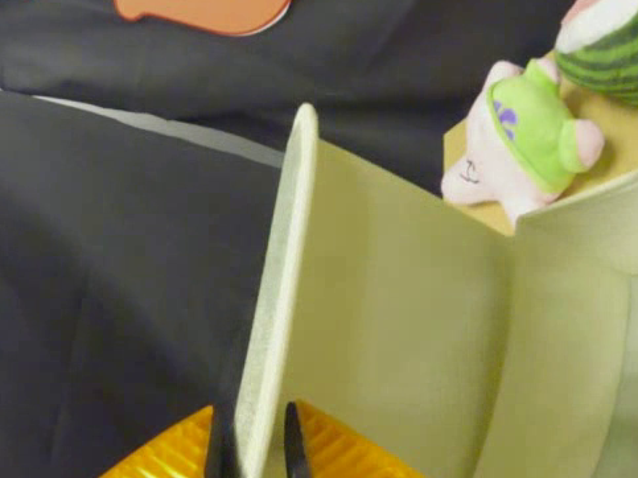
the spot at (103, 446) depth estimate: 0.61 m
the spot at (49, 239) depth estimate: 0.70 m
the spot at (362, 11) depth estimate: 0.54 m
